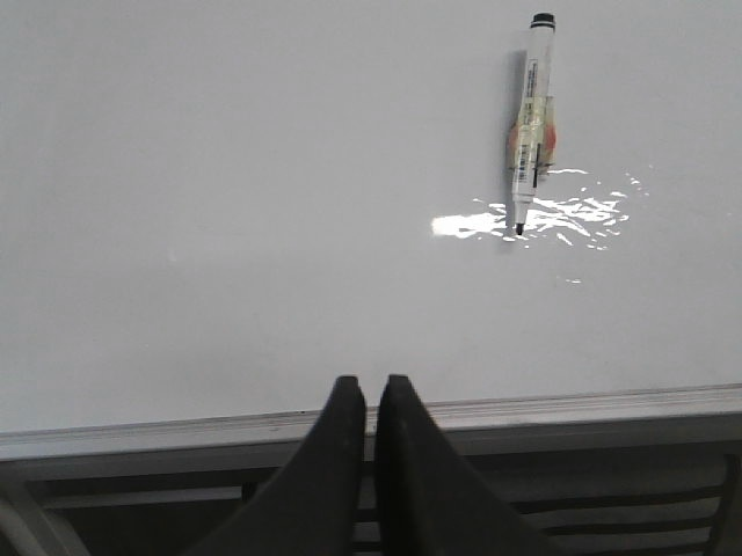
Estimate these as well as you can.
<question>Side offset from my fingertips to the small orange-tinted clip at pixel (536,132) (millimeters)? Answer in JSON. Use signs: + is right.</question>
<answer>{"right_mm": 106}</answer>
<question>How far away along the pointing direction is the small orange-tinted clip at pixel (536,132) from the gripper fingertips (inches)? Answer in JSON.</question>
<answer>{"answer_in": 10.3}</answer>
